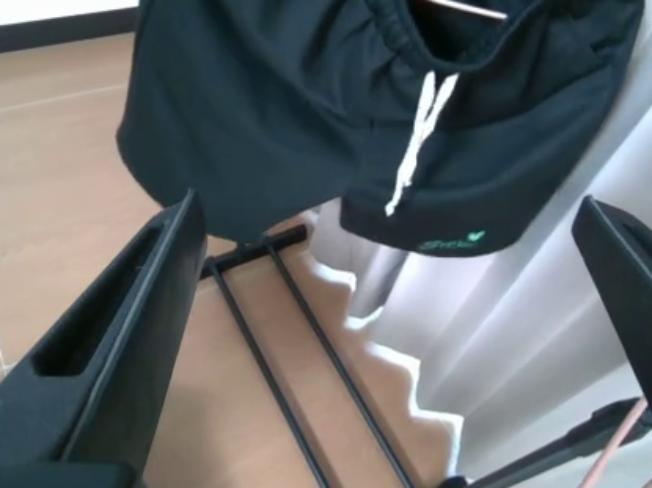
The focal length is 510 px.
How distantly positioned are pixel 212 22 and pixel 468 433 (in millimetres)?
1024

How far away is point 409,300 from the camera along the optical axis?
108.2cm

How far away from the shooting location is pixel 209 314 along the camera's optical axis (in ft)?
4.300

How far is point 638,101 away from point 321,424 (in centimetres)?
95.2

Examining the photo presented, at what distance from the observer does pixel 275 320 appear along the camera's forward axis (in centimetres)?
132.6

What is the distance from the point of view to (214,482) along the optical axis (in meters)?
1.095

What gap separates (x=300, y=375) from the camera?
1.250 m

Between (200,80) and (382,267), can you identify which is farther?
(382,267)

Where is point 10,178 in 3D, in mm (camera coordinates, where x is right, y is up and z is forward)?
(-891, 186, 1467)

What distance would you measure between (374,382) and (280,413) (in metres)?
0.245

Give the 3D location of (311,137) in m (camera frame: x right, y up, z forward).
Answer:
(-0.015, 0.111, 0.531)

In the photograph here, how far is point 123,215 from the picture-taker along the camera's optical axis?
145.3cm

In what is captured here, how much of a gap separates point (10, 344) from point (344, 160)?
1.045m

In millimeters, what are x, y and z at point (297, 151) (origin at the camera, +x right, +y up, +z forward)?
(-30, 99, 544)

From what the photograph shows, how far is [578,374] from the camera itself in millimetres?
742

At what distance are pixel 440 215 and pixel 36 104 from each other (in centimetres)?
151.0

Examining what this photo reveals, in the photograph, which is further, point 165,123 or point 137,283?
point 165,123

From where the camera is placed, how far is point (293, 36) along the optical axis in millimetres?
422

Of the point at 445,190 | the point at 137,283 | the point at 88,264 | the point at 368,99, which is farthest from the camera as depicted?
the point at 88,264

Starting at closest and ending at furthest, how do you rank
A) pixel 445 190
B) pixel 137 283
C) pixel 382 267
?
pixel 137 283 < pixel 445 190 < pixel 382 267

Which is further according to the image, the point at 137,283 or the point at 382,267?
the point at 382,267

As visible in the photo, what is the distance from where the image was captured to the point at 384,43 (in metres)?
0.424

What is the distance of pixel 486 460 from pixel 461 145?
0.757 metres
